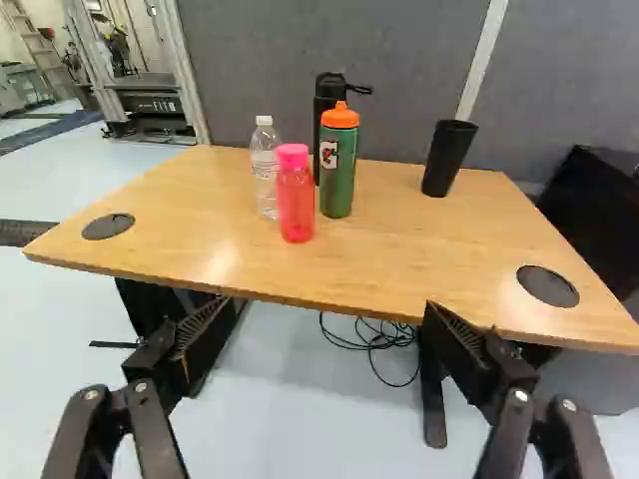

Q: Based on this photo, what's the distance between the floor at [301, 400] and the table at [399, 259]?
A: roughly 696 mm
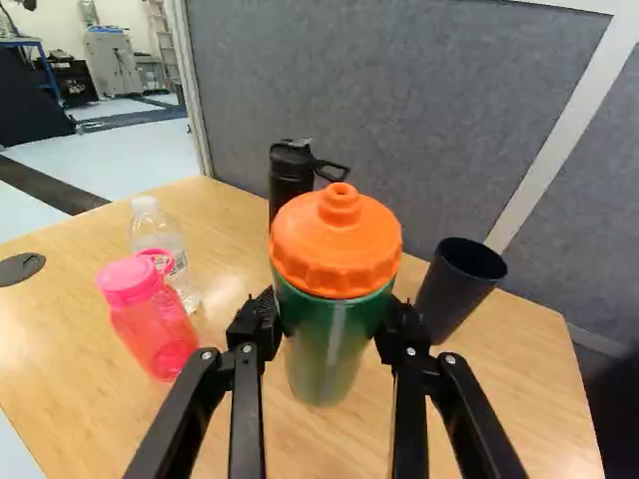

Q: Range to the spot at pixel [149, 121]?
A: roughly 3837 mm
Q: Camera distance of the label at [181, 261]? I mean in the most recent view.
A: roughly 330 mm
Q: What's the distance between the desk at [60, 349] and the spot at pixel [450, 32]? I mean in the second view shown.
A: roughly 754 mm
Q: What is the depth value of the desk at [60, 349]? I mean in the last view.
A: roughly 320 mm
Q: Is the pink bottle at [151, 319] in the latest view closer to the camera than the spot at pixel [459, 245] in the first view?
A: yep
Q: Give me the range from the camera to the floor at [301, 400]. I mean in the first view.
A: roughly 839 mm
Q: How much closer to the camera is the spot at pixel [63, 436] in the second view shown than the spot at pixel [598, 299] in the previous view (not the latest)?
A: 123 mm
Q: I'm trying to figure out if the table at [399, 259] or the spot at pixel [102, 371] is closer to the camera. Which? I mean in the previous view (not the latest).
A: the table at [399, 259]
